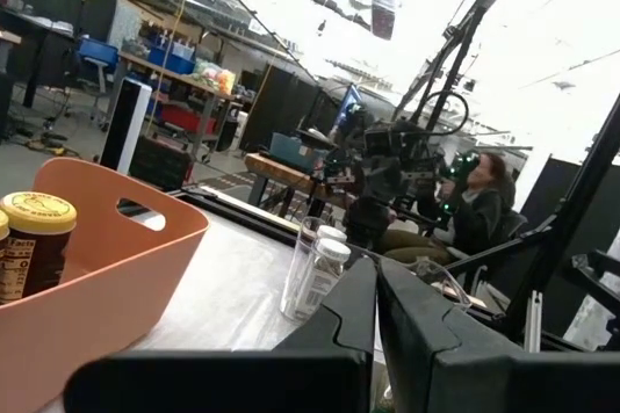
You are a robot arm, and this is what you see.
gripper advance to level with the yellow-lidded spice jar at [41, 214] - 6 in
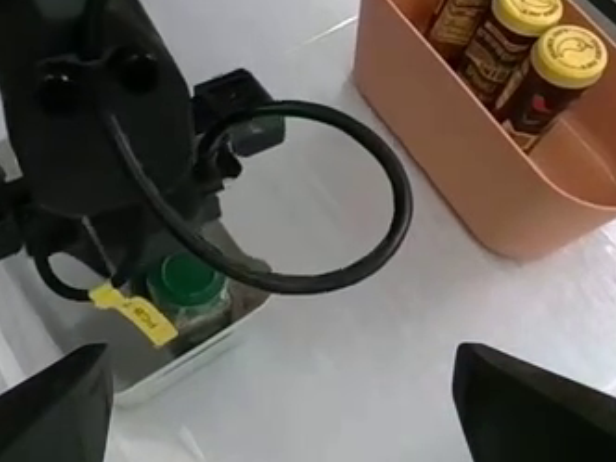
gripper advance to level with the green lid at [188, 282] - 9 in
